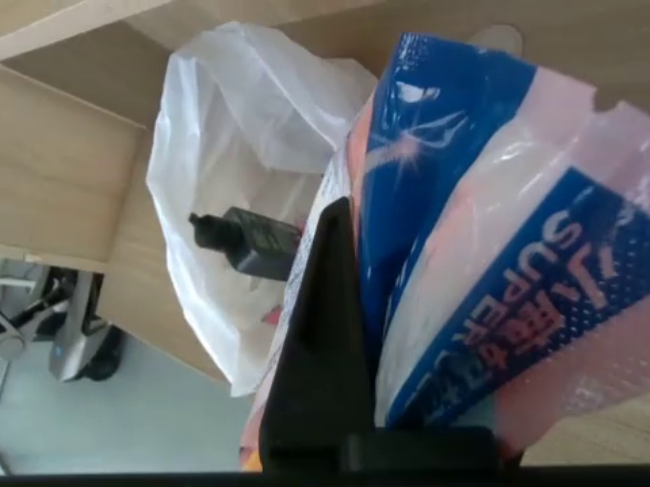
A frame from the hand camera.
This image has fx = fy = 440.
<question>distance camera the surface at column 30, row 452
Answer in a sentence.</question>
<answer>It's 87.0 inches away.</answer>
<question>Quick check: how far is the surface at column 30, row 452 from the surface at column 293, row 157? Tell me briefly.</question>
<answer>Just about 98.8 inches.</answer>
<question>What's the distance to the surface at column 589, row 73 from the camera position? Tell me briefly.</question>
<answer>Around 14.2 inches.</answer>
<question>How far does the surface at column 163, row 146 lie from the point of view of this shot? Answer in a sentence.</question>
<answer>The surface at column 163, row 146 sits about 16.7 inches away.</answer>
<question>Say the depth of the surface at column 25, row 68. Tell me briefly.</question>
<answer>About 23.7 inches from the camera.</answer>
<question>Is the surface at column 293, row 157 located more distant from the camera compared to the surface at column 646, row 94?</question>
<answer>yes</answer>
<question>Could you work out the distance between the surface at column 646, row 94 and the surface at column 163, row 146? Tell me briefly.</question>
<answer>Approximately 16.1 inches.</answer>
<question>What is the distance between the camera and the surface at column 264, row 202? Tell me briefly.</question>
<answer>21.5 inches from the camera.</answer>
